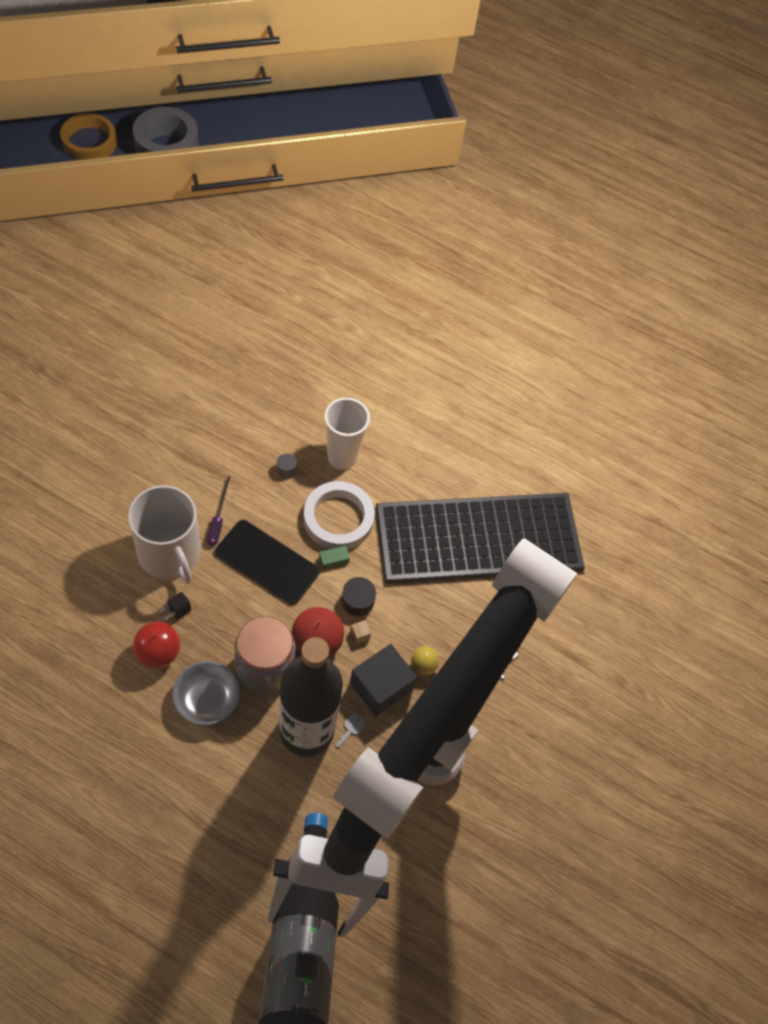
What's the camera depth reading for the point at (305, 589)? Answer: 1.57 metres
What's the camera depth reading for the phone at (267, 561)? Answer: 1.59 metres
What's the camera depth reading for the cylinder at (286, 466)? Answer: 1.64 metres
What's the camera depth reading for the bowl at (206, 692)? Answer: 1.49 metres
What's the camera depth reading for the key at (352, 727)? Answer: 1.49 metres
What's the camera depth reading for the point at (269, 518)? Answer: 1.63 metres
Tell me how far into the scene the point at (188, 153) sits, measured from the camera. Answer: 1.80 metres
